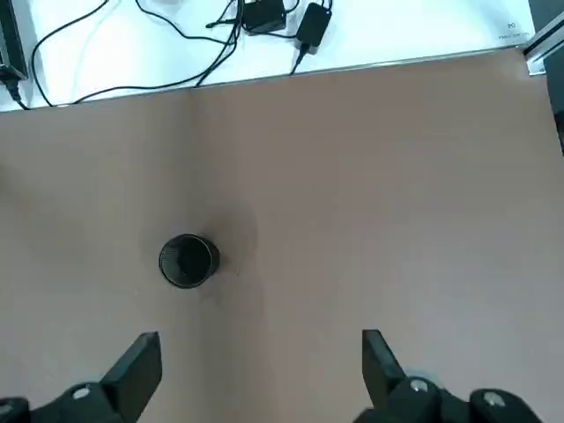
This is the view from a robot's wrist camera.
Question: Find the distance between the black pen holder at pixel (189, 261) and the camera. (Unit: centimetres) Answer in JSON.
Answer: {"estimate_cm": 63.9}

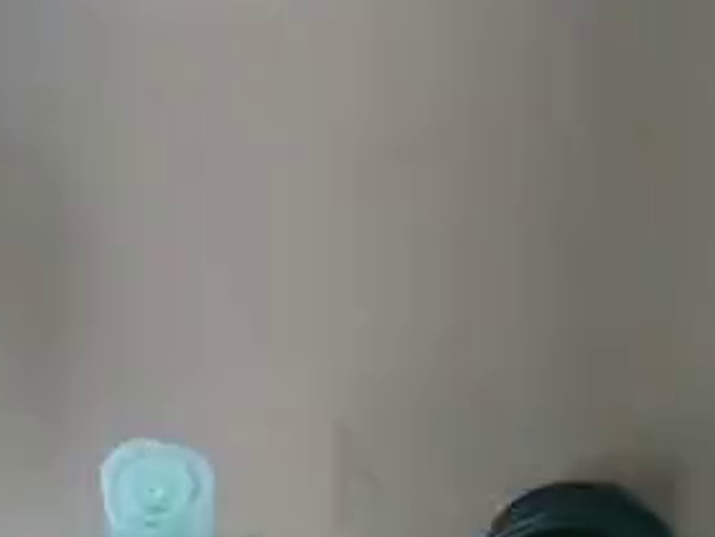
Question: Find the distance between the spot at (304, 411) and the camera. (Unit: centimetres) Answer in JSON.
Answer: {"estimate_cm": 45.9}

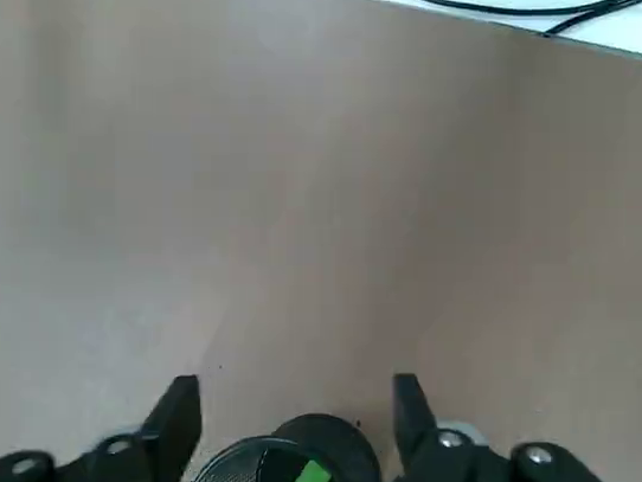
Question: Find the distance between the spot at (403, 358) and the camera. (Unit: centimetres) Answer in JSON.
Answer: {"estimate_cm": 30.1}

